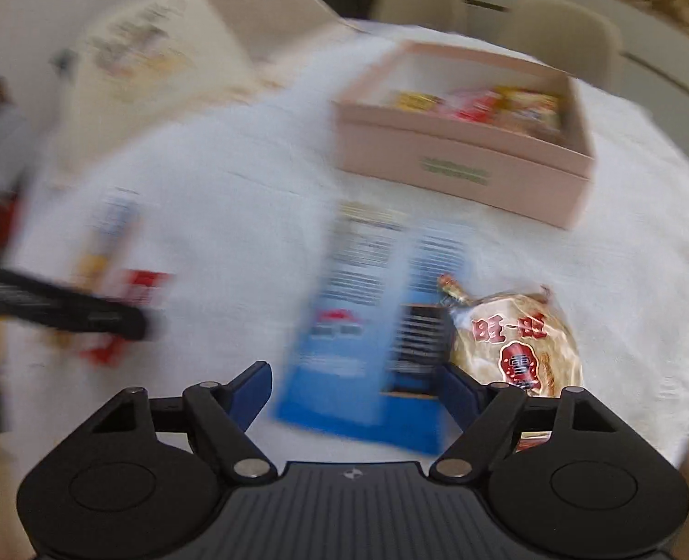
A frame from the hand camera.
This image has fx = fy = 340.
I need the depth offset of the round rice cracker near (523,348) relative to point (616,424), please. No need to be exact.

115 millimetres

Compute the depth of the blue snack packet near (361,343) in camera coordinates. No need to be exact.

206 millimetres

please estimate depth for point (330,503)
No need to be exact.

47 millimetres

